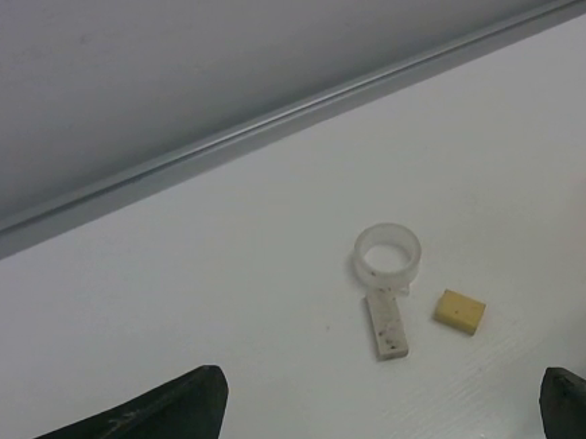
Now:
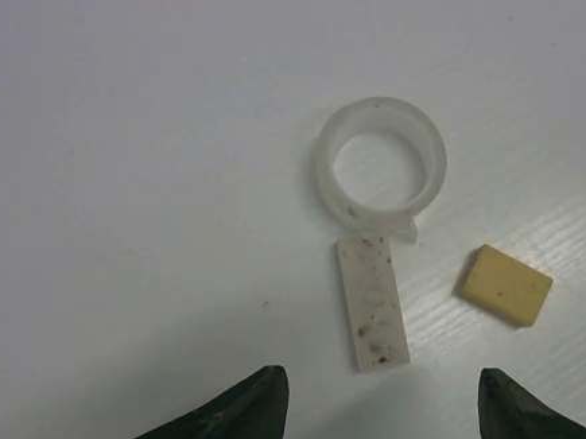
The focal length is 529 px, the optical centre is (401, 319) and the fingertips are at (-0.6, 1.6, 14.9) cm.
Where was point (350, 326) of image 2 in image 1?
[374, 333]
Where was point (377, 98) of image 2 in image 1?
[384, 224]
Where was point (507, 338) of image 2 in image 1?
[464, 340]
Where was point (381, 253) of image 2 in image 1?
[390, 295]
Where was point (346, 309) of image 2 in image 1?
[372, 325]
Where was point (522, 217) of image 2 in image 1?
[467, 277]
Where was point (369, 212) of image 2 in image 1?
[382, 273]
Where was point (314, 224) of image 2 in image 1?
[353, 289]
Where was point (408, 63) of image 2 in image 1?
[400, 210]
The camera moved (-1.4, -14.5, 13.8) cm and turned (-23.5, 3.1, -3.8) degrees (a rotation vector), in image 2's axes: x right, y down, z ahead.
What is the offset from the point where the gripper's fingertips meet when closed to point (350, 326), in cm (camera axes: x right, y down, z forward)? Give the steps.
In image 1: (374, 333)
Lens distortion: small
Corrected for the turn = (374, 333) rotated by (23.5, -3.1, 3.8) degrees = (348, 102)
Shift in y = 102 - 326 = -224 px
Pixels from centre = 102 - 319 = -217 px
Depth = (focal length × move down - pixels from centre × move ahead) / shift = (529 × (-14.5) - (-217) × 13.8) / (-224) = (-7670.5 - (-2994.6)) / (-224) = -4675.9 / (-224) = 20.9 cm
Right of the camera = (x - centre x) × depth / focal length = (350 - 401) × 20.9 / 529 = -2.0 cm
Down from the camera = (y - centre y) × depth / focal length = (326 - 319) × 20.9 / 529 = 0.3 cm
Offset = (right, down, depth) - fingertips = (-2.0, 0.3, 20.9) - (-0.6, 1.6, 14.9) = (-1.4, -1.3, 6.0) cm
Would the fingertips close on that exact spot? no
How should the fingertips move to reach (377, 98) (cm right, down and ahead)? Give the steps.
In image 1: (384, 224)
Lens distortion: small
Corrected for the turn = (384, 224) rotated by (23.5, -3.1, 3.8) degrees = (365, -36)
Shift in y = -36 - 98 = -134 px
Pixels from centre = -36 - 319 = -355 px
Depth = (focal length × move down - pixels from centre × move ahead) / shift = (529 × (-14.5) - (-355) × 13.8) / (-134) = (-7670.5 - (-4899)) / (-134) = -2771.5 / (-134) = 20.7 cm
Right of the camera = (x - centre x) × depth / focal length = (377 - 401) × 20.7 / 529 = -0.9 cm
Down from the camera = (y - centre y) × depth / focal length = (98 - 319) × 20.7 / 529 = -8.6 cm
Offset = (right, down, depth) - fingertips = (-0.9, -8.6, 20.7) - (-0.6, 1.6, 14.9) = (-0.3, -10.2, 5.8) cm
Would the fingertips close on that exact spot? no
